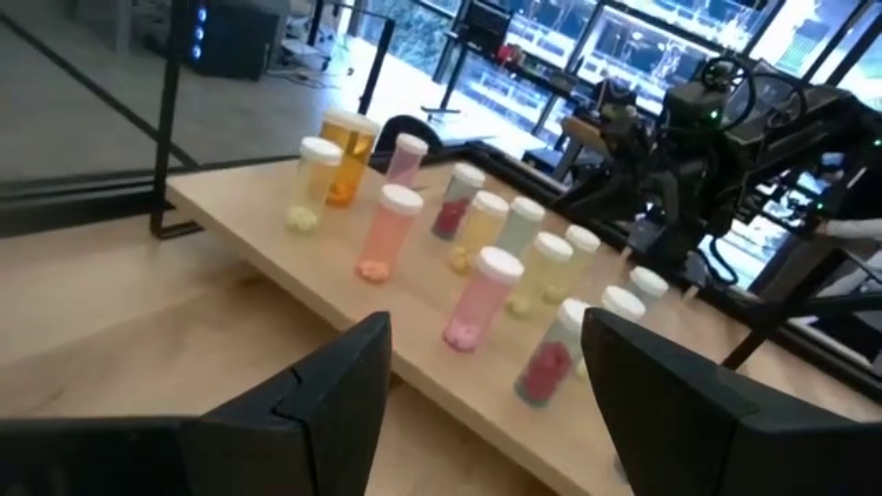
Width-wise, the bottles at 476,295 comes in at 0.023 m.
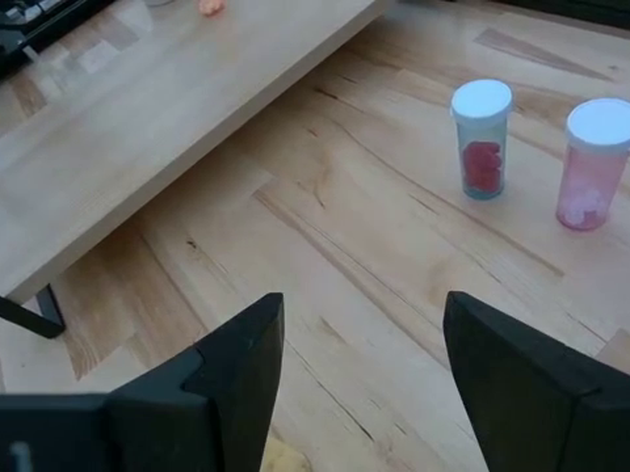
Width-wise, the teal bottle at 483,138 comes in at 0.023 m.
